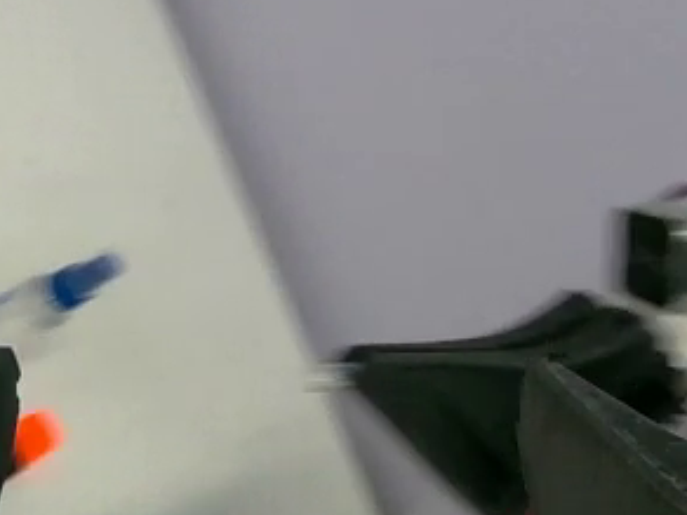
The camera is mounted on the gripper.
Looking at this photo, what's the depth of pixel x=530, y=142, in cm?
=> about 81.1 centimeters
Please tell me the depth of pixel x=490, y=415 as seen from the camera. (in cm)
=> about 34.3 centimeters
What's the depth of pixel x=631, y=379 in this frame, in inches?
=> about 13.9 inches
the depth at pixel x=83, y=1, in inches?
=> about 31.1 inches
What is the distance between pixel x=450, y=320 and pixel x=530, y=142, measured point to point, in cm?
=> about 17.6 centimeters
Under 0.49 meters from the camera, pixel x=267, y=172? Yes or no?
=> no
